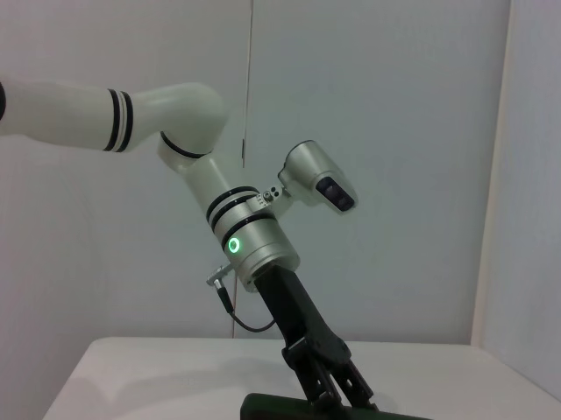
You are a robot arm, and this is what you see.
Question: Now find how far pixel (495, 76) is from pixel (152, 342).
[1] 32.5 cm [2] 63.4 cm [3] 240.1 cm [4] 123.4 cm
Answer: 2

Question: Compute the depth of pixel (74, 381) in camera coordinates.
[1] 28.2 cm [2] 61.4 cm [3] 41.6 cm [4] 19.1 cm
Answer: 2

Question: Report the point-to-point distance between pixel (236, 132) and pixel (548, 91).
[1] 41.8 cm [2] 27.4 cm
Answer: 1

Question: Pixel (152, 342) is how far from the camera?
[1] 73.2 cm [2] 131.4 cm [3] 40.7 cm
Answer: 1

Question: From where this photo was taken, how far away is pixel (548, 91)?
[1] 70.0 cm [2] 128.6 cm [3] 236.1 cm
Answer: 1

